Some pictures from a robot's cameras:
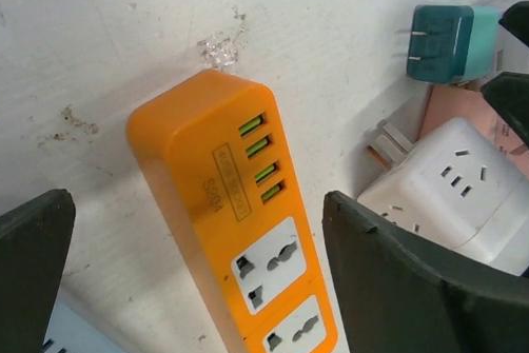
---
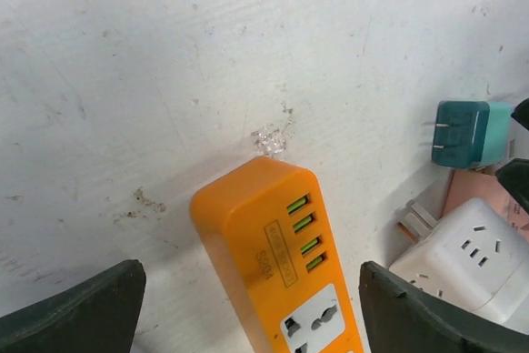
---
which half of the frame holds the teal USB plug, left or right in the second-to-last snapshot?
right
